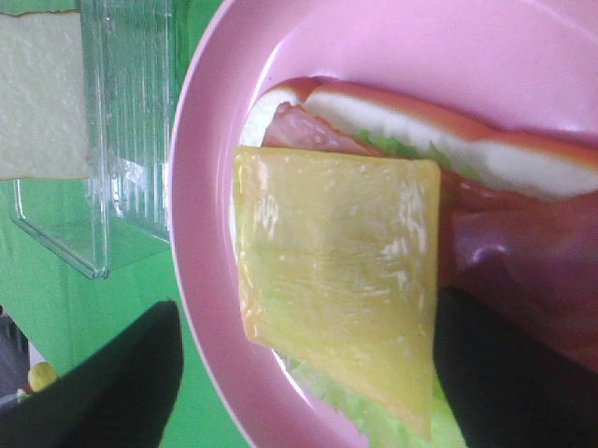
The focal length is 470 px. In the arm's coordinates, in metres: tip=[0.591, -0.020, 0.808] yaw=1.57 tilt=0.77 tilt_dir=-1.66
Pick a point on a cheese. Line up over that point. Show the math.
Cheese: at (336, 271)
Going straight down, the gripper lands at: (356, 294)
Gap right in the picture: about -0.008 m
Gap up in the picture: about 0.005 m
Picture right, in the arm's axes = (cos(yaw), sin(yaw)) = (cos(1.57), sin(1.57)) = (0.001, 1.000)
Picture up, in the arm's axes = (-sin(yaw), cos(yaw)) = (-1.000, 0.001)
Move = gap right * picture right + gap up * picture up = -0.008 * (0.001, 1.000) + 0.005 * (-1.000, 0.001) = (-0.005, -0.008) m
Goal = tip + move = (0.591, -0.020) + (-0.005, -0.008) = (0.586, -0.028) m
Length of the move = sqrt((-0.005)^2 + (-0.008)^2) = 0.009 m
Lined up to begin with (within 0.02 m)? 0.009 < 0.02, so yes
